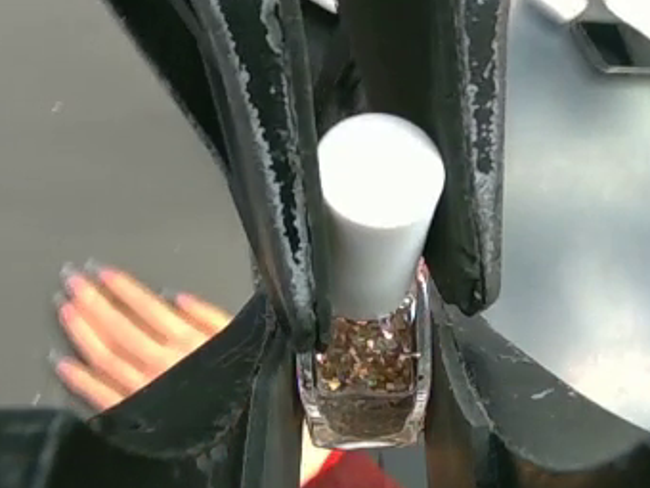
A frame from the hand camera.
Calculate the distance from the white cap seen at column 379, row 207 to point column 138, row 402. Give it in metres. Straight line: 0.035 metres.
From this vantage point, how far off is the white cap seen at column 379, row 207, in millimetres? Its depth is about 85 millimetres.
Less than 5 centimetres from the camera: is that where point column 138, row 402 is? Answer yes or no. no
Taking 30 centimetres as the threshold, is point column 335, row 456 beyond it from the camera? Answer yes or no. yes
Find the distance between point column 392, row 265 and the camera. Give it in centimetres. It's 9.3 centimetres away.
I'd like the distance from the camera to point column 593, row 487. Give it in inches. Depth: 1.7 inches.
